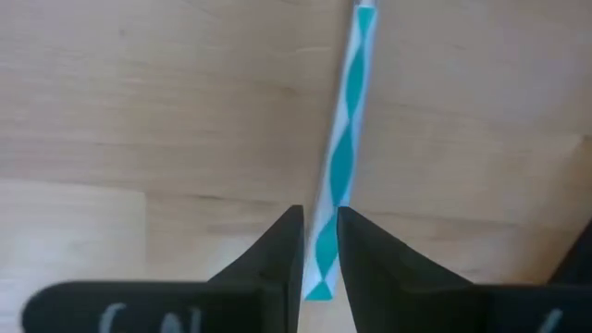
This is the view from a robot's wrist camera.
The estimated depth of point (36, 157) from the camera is 10.9 cm.
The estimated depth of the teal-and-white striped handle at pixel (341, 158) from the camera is 12.1 cm.
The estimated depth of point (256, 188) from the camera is 12.7 cm.
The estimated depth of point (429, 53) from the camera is 11.2 cm.
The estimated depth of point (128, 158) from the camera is 11.4 cm.
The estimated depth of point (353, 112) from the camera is 11.4 cm.
